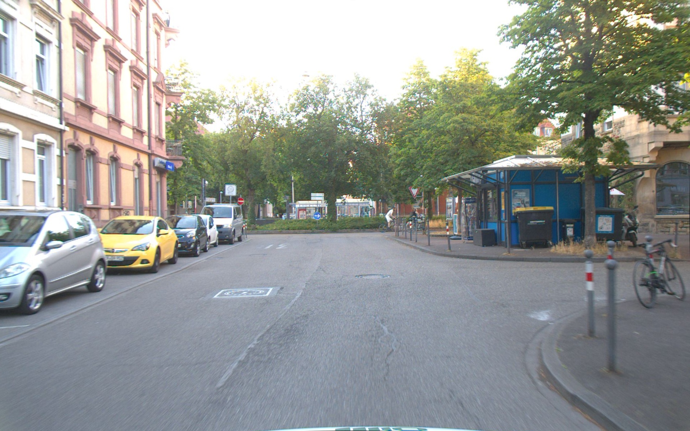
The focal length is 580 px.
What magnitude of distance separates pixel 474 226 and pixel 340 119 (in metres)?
22.8

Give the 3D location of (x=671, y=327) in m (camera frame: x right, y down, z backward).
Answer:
(3.97, 1.36, -7.19)

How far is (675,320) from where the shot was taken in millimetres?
7671

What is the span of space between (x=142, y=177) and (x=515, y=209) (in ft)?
62.5

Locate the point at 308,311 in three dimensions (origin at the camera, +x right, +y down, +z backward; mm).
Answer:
(-646, 1455, -8849)

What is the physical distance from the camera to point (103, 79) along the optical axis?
24.5 m

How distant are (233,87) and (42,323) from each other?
42.4 metres

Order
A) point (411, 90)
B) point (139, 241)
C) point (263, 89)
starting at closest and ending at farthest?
point (139, 241)
point (263, 89)
point (411, 90)

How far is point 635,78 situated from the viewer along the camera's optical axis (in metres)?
15.0

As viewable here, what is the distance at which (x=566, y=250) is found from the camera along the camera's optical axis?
17.8 metres

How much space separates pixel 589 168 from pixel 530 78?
3165 mm

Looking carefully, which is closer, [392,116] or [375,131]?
[375,131]

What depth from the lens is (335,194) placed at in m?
48.6

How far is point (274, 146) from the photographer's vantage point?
50652 millimetres

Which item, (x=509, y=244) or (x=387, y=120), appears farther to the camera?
(x=387, y=120)

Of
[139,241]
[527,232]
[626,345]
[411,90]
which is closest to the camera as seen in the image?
[626,345]

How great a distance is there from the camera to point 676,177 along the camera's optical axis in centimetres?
2864

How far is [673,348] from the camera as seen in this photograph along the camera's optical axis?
6140 mm

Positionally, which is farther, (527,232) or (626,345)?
(527,232)

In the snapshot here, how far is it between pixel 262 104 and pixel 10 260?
3872cm

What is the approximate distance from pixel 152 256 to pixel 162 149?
19251 mm

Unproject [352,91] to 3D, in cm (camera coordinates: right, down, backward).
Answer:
(17, -929, -4705)

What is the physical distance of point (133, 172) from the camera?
1114 inches
